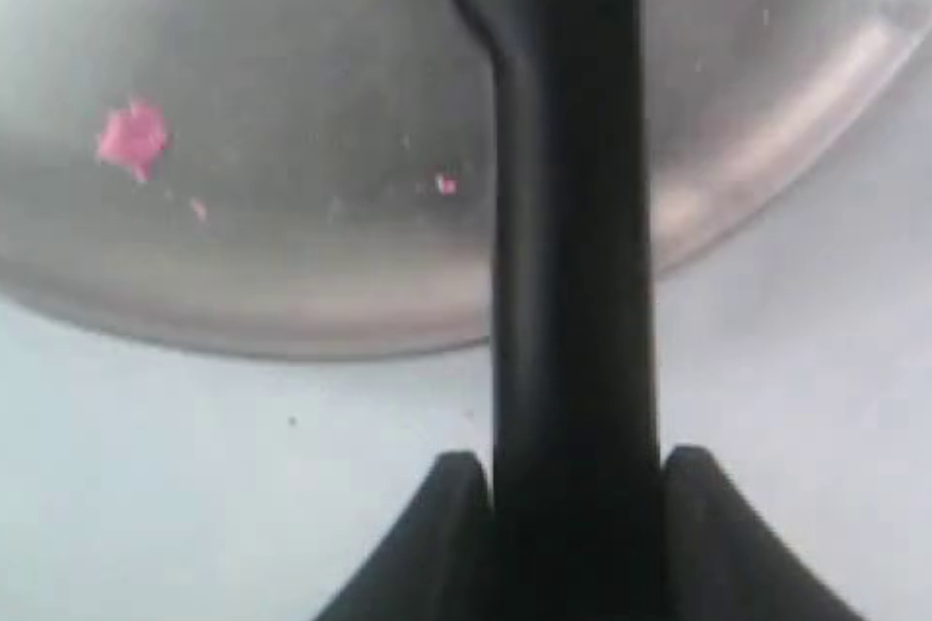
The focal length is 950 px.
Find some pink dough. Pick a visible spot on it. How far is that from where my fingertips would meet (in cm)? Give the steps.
Where the fingertips would meet: pixel (560, 577), depth: about 12.0 cm
Pink dough: pixel (133, 138), depth: about 18.5 cm
Ahead = object depth - fingertip depth = 18.5 - 12.0 = 6.5 cm
Right of the fingertips: about -8.2 cm
Down from the fingertips: about -6.7 cm
Distance = sqrt(ahead^2 + right^2 + down^2) = sqrt(6.5^2 + (-8.2)^2 + (-6.7)^2) = 12.4 cm
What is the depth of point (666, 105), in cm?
19.2
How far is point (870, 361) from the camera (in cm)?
21.8
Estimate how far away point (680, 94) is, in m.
0.192
